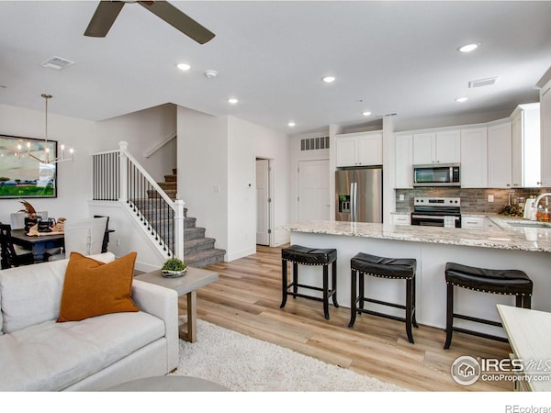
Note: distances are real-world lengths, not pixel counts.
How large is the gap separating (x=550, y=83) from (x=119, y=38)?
3915mm

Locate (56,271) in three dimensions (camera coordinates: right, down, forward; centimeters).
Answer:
(-157, 46, 209)

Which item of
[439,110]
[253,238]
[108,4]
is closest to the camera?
[108,4]

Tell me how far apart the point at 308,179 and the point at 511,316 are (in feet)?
19.3

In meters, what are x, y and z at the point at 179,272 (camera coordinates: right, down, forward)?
(-0.82, 0.56, 2.51)

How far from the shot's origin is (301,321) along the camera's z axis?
9.66 ft

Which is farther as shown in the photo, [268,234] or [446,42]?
[268,234]

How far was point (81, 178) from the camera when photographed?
5.57 meters

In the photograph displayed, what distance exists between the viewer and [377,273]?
8.66ft

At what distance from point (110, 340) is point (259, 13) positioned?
2.49 meters

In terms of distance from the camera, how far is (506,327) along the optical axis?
1.17 m

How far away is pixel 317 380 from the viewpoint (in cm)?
202

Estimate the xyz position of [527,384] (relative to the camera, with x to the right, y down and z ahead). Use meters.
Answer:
(0.79, 0.55, 0.94)

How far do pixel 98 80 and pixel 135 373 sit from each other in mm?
3396

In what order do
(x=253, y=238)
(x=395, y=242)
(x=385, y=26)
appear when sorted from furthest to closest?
(x=253, y=238)
(x=395, y=242)
(x=385, y=26)

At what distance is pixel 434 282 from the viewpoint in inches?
111

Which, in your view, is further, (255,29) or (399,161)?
(399,161)

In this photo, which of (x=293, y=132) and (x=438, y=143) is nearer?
(x=438, y=143)

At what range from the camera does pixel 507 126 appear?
181 inches

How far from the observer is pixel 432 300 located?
283cm

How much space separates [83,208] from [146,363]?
473 cm

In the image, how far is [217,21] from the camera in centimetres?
238

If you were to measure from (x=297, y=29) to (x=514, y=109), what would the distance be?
3.98 metres
